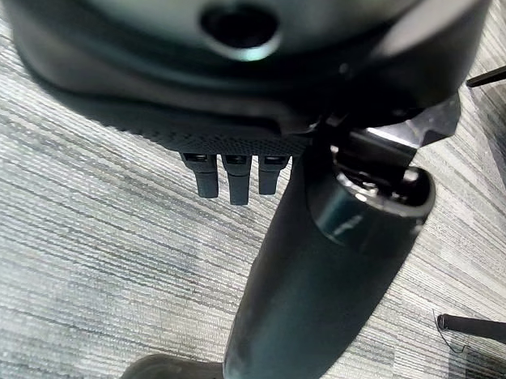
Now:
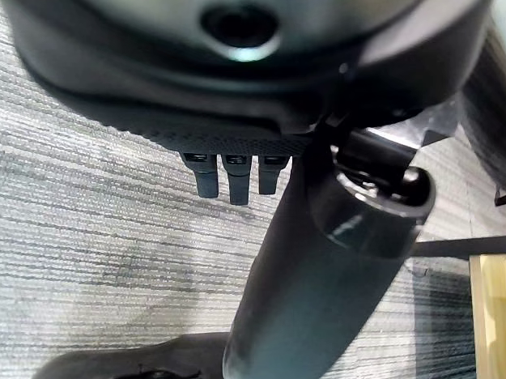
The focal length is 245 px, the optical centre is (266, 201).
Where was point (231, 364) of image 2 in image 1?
on the gripper
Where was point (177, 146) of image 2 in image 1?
on the gripper
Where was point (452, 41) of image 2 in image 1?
on the gripper
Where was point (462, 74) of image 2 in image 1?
on the gripper
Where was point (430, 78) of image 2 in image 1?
on the gripper
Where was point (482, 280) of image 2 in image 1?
out of view
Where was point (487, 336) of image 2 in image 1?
out of view
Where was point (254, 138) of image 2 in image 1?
on the gripper
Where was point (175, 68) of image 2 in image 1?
on the gripper
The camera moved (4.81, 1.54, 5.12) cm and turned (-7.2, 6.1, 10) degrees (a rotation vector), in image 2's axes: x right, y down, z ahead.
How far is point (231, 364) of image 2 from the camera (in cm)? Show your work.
In image 1: it moves with the camera, so can't triangulate
Depth by eye ~ 8.5 cm
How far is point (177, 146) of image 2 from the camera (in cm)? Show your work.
In image 1: it moves with the camera, so can't triangulate
Depth by eye ~ 7.8 cm
